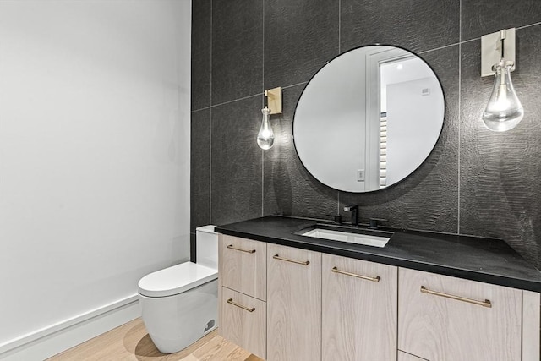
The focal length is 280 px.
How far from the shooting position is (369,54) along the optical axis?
63.0 inches

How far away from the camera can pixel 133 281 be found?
222 centimetres

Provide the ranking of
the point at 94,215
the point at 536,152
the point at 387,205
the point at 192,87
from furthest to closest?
the point at 192,87 → the point at 94,215 → the point at 387,205 → the point at 536,152

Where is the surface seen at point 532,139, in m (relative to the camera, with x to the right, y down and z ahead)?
(1.12, -0.18, 1.19)

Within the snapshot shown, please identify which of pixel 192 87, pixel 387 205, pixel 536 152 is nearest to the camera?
pixel 536 152

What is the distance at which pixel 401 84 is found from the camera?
1508 millimetres

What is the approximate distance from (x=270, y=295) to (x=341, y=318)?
1.19 ft

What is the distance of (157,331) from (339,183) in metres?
1.46

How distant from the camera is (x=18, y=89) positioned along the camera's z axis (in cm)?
163

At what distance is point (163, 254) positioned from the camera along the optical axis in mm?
2420

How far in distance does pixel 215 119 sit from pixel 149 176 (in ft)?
2.40

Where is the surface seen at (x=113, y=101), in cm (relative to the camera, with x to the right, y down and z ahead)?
(-116, -59, 207)

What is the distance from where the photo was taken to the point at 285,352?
132cm

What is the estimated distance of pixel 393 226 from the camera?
5.03 feet

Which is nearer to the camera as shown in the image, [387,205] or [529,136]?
[529,136]

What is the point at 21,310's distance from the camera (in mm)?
1648

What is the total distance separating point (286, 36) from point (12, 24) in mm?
1635

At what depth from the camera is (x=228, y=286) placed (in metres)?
1.53

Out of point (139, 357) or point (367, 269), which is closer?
point (367, 269)

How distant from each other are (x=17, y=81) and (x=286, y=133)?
64.7 inches

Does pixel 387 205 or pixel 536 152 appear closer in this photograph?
pixel 536 152

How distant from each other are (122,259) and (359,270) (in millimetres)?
1832

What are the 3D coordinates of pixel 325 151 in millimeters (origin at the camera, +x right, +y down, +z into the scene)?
(348, -184, 1780)
